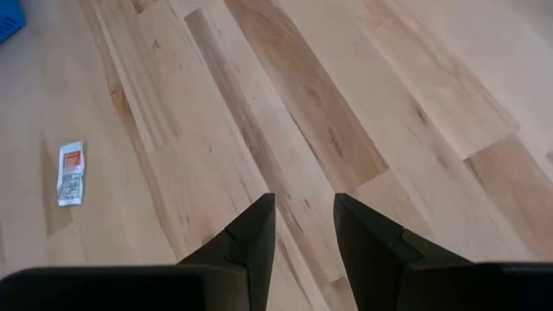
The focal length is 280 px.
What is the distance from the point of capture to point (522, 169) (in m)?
0.187

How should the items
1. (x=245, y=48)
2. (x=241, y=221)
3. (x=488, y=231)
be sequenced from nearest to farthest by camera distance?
(x=241, y=221), (x=488, y=231), (x=245, y=48)

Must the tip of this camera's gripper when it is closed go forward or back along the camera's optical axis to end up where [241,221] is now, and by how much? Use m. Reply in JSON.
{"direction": "back", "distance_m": 0.029}

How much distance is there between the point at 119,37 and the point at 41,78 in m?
0.106

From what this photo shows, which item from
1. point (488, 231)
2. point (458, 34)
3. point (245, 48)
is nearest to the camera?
point (488, 231)

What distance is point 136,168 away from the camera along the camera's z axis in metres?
0.258

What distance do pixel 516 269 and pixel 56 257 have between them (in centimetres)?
33.6

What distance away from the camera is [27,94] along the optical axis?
313mm

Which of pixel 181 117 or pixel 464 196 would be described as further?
pixel 181 117

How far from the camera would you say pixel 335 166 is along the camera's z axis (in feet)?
0.710

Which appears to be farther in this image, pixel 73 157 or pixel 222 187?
pixel 73 157

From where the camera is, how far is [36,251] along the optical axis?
0.868ft

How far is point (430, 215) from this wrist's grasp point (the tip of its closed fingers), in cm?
12.8

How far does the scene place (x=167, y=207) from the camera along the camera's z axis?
0.795 feet

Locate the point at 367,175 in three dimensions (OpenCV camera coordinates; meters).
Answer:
(0.065, 0.015, 0.209)

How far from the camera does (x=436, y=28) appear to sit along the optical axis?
0.724 ft

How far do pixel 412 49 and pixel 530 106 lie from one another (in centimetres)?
9.0

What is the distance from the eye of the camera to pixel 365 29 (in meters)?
0.235

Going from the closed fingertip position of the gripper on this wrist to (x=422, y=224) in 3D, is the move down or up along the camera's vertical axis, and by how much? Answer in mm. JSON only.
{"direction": "down", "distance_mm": 29}

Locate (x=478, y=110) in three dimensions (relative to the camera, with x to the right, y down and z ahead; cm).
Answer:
(14.2, -3.3, 20.1)

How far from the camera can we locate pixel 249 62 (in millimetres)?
255

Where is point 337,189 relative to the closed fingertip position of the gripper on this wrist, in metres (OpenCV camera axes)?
(0.032, 0.007, 0.103)

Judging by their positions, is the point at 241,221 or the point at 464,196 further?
the point at 464,196

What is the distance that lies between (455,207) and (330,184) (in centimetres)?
8.6

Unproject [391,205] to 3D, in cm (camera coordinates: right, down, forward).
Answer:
(8.0, 3.6, 20.1)

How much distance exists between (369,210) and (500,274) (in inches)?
2.09

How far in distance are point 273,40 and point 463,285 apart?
0.814 feet
